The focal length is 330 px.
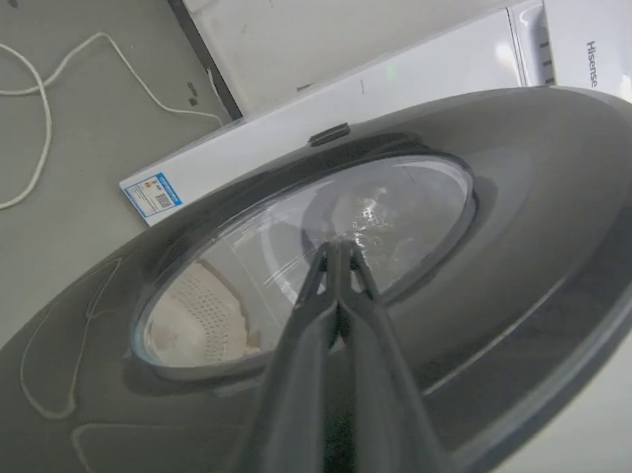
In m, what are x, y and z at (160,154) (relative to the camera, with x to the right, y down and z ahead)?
(-0.368, -0.195, 0.797)

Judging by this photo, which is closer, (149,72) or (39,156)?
(39,156)

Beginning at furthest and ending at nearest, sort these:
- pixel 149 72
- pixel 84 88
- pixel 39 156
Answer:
pixel 149 72, pixel 84 88, pixel 39 156

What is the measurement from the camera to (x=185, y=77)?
3.055 ft

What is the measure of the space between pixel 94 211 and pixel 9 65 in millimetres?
279

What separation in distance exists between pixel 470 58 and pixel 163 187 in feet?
1.88

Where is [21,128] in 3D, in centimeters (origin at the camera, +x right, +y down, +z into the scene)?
(-49.4, -18.2, 56.0)

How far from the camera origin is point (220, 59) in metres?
1.04

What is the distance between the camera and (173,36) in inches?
36.34

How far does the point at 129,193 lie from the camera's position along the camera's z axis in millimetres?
692

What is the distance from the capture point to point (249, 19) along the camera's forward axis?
0.96m

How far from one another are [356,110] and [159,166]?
0.39 metres

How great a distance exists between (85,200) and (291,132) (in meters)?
0.41

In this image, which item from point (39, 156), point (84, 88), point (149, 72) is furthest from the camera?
point (149, 72)

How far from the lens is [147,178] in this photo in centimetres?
65.7

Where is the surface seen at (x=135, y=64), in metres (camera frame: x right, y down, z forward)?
(-0.430, -0.410, 0.789)

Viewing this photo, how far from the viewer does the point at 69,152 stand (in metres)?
0.62

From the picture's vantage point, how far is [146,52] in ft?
2.72

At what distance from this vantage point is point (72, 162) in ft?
2.04

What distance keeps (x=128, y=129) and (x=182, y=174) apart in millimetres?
236

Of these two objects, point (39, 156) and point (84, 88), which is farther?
point (84, 88)

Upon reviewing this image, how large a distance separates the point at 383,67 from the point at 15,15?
0.67m
